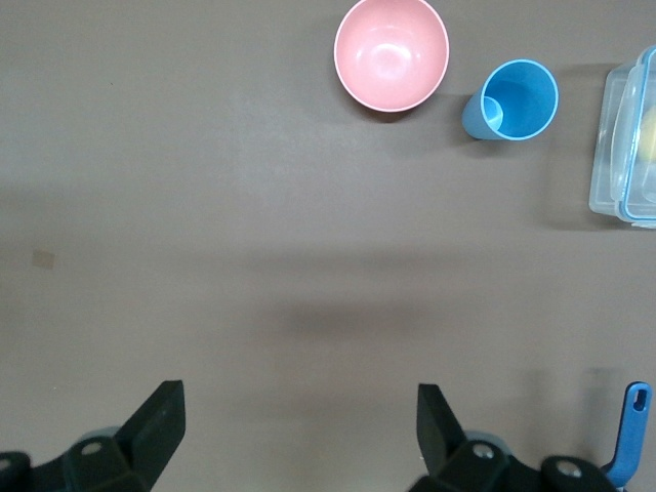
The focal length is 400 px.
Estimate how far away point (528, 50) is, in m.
0.510
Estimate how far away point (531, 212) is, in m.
0.541
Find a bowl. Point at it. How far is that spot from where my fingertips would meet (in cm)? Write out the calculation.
Where the fingertips would meet: pixel (304, 392), depth ≈ 16.4 cm
Bowl: pixel (391, 41), depth ≈ 49.3 cm
Forward = object depth - fingertip depth = 49.3 - 16.4 = 32.9 cm
Right of the fingertips ≈ 8.6 cm
Down from the fingertips ≈ -31.8 cm
Distance = sqrt(forward^2 + right^2 + down^2) = sqrt(32.9^2 + 8.6^2 + (-31.8)^2) = 46.6 cm
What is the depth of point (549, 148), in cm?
52.9
